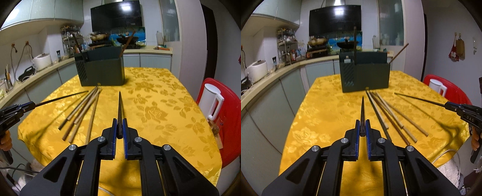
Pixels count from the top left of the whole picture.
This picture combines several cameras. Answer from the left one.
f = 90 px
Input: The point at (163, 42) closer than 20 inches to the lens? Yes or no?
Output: No
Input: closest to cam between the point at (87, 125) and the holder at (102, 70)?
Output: The point at (87, 125)
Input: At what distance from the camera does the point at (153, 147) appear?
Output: Approx. 2.5 inches
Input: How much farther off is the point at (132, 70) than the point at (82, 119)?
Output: Approx. 12.6 inches
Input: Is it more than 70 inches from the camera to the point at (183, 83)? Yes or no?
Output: No
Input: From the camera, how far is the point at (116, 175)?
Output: Approx. 4.3 inches
